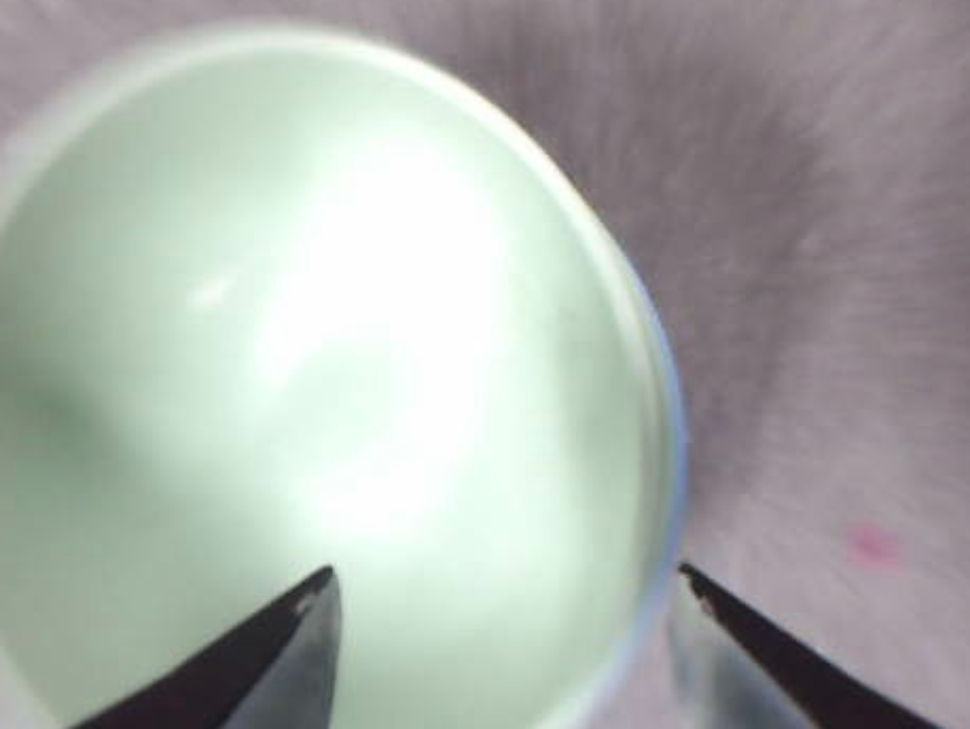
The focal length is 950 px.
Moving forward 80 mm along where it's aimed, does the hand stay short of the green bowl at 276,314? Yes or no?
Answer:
Yes.
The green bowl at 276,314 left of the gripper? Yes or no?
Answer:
Yes.
